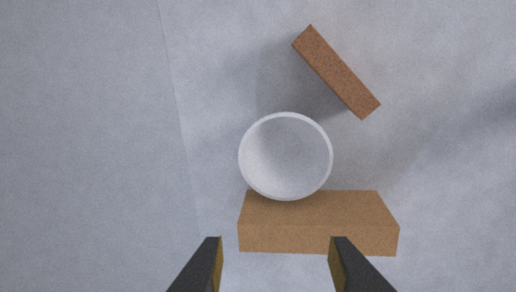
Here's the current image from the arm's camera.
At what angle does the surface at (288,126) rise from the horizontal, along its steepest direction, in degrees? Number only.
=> 39
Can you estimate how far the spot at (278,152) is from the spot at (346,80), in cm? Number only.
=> 13.7
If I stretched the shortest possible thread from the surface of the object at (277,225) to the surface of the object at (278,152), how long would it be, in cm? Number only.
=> 1.1
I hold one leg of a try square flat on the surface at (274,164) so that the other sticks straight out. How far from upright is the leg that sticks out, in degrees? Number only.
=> 37
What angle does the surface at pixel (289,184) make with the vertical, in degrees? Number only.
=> 30
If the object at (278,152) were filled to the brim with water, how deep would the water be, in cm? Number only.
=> 4.7
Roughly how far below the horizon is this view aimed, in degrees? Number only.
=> 70
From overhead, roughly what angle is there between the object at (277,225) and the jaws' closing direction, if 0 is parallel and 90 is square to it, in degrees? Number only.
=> 2
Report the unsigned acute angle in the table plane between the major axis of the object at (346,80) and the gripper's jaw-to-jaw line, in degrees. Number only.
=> 45
